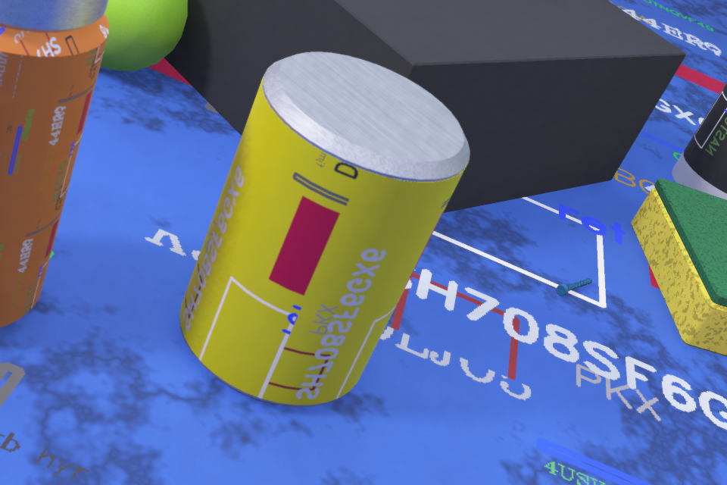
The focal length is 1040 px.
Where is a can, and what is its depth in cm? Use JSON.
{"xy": [319, 226], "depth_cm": 32.8}
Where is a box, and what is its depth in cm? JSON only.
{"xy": [478, 57], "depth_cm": 46.9}
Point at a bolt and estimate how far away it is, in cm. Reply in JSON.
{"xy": [566, 289], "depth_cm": 51.0}
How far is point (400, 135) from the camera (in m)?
0.333
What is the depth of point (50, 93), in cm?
29.7
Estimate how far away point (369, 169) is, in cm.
31.6
